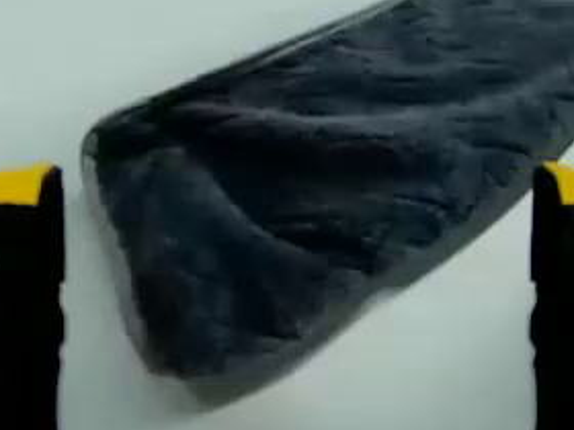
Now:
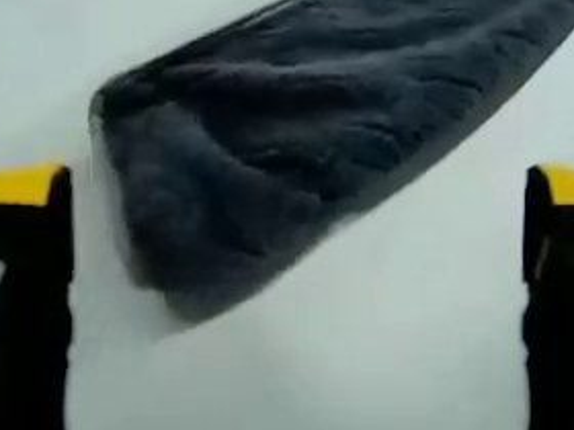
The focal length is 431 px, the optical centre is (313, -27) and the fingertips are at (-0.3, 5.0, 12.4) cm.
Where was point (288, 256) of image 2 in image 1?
[321, 338]
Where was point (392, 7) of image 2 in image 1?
[431, 53]
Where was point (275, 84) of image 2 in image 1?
[310, 140]
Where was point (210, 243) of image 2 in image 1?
[233, 326]
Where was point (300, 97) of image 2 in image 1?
[340, 157]
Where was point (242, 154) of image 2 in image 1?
[270, 224]
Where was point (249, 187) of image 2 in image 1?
[283, 265]
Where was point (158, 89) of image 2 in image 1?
[163, 129]
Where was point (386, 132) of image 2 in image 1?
[439, 206]
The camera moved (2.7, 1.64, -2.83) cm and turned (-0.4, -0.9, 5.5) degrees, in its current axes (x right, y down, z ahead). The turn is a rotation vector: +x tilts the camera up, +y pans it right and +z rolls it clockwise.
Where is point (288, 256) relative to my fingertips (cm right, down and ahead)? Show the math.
Same point in image 1: (321, 338)
Lens distortion: too large to triangulate
Estimated depth ≈ 15.2 cm
Right of the camera ≈ -1.0 cm
Down from the camera ≈ 11.9 cm
From the fingertips = (right, down, depth) - fingertips = (-1.0, 11.9, 15.2) - (-0.3, 5.0, 12.4) = (-0.7, 6.9, 2.8) cm
If I closed now, would that point be between the fingertips? no
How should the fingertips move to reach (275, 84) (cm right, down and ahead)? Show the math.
Same point in image 1: (310, 140)
Lens distortion: small
Without the rotation = (310, 140) rotated by (0.4, 0.9, -5.5) degrees = (333, 136)
Parallax in x = 333 - 275 = 58 px
Pixels from centre = 333 - 313 = 20 px
Depth = (focal length · move right - pixels from centre · move ahead) / parallax = (431 · 2.7 - 20 · (-2.83)) / 58 = (1163.7 - (-56.6)) / 58 = 1220.3 / 58 = 21.0 cm
Right of the camera ≈ -1.9 cm
Down from the camera ≈ 5.6 cm
From the fingertips = (right, down, depth) - fingertips = (-1.9, 5.6, 21.0) - (-0.3, 5.0, 12.4) = (-1.6, 0.6, 8.6) cm
If I closed now, would that point be between the fingertips? no
